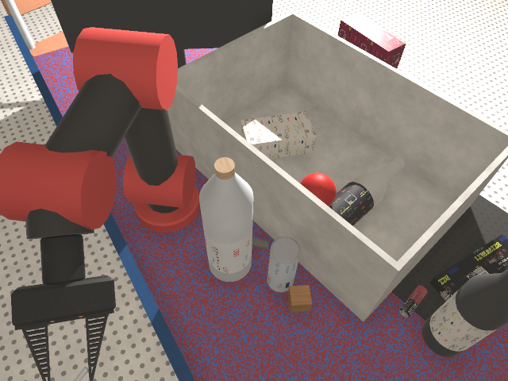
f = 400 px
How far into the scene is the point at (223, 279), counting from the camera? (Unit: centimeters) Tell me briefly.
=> Maybe 81.1 centimeters.
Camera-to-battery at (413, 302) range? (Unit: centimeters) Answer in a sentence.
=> I'd estimate 77.4 centimeters.
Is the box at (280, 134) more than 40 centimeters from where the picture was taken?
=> Yes.
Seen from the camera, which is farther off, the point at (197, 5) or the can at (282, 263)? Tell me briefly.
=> The point at (197, 5), by depth.
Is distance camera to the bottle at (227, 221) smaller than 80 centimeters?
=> Yes.
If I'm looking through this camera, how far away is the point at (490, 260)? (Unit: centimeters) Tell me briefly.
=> Maybe 82.3 centimeters.
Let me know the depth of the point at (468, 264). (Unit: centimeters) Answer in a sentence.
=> It's about 81.7 centimeters away.
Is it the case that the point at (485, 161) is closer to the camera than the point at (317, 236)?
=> No.
